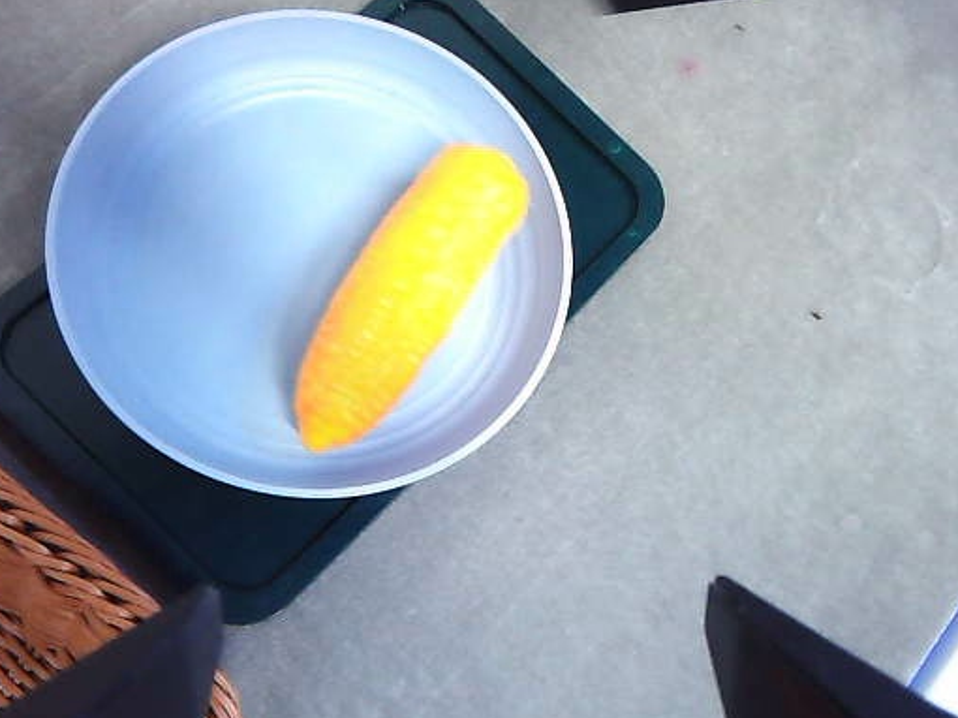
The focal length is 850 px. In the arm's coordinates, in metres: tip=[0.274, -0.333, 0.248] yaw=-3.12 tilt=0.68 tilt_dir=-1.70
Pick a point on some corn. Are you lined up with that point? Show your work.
Corn: pixel (412, 292)
Where the gripper would land, going straight down: (406, 649)
Error right in the picture ≈ -0.002 m
Error up in the picture ≈ 0.125 m
Picture right, in the arm's axes = (cos(yaw), sin(yaw)) = (cos(-3.12), sin(-3.12)) = (-1.000, -0.022)
Picture up, in the arm's axes = (-sin(yaw), cos(yaw)) = (0.022, -1.000)
Move = error right × picture right + error up × picture up = -0.002 × (-1.000, -0.022) + 0.125 × (0.022, -1.000) = (0.005, -0.125) m
Target = tip + move = (0.274, -0.333) + (0.005, -0.125) = (0.279, -0.458) m
Length of the move = √(0.005² + (-0.125)²) = 0.125 m
Lined up (within 0.02 m)? 0.125 ≥ 0.02, so no
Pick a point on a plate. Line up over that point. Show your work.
Plate: pixel (207, 192)
Where the gripper would land, going straight down: (406, 649)
Error right in the picture ≈ -0.087 m
Error up in the picture ≈ 0.185 m
Picture right, in the arm's axes = (cos(yaw), sin(yaw)) = (cos(-3.12), sin(-3.12)) = (-1.000, -0.022)
Picture up, in the arm's axes = (-sin(yaw), cos(yaw)) = (0.022, -1.000)
Move = error right × picture right + error up × picture up = -0.087 × (-1.000, -0.022) + 0.185 × (0.022, -1.000) = (0.091, -0.183) m
Target = tip + move = (0.274, -0.333) + (0.091, -0.183) = (0.365, -0.516) m
Length of the move = √(0.091² + (-0.183)²) = 0.204 m
Lined up to begin with (within 0.02 m)? 0.204 ≥ 0.02, so no
